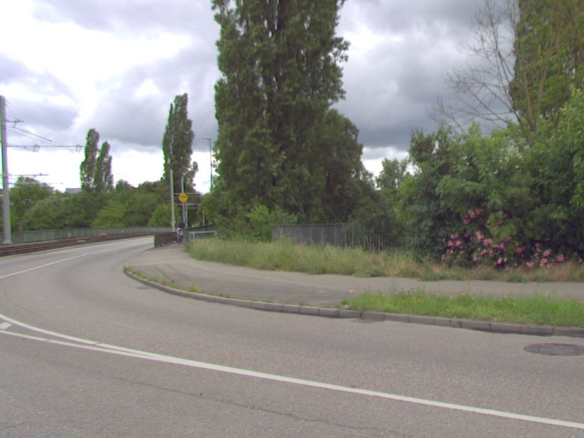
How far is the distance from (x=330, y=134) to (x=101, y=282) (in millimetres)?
20983

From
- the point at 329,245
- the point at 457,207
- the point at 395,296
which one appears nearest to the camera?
the point at 395,296

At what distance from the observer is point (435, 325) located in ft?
31.3

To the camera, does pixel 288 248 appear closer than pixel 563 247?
No

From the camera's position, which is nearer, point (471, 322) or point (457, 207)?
point (471, 322)

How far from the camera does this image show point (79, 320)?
453 inches

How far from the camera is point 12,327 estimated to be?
10806 millimetres

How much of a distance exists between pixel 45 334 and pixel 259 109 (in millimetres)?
23902

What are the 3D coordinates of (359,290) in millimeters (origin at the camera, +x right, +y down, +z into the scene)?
(1524, 1569, 13606)

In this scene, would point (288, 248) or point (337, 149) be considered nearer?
point (288, 248)

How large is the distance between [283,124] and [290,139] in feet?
3.63

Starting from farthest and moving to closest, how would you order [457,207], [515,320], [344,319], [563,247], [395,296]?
[457,207] > [563,247] > [395,296] > [344,319] > [515,320]

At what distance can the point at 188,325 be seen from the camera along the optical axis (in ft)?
34.1

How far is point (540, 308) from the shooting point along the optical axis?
913 cm

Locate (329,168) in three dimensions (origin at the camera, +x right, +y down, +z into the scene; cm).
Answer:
(240, -301, 3753)

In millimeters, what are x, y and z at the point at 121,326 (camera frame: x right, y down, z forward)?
(-2758, 1738, 10704)

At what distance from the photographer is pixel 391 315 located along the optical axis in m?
10.4

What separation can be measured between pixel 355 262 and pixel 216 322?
7745 millimetres

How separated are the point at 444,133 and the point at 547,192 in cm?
339

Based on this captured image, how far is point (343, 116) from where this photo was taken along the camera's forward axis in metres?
43.4

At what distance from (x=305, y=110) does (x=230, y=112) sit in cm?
409

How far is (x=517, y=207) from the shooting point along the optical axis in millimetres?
15861

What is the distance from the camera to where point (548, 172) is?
1458 centimetres
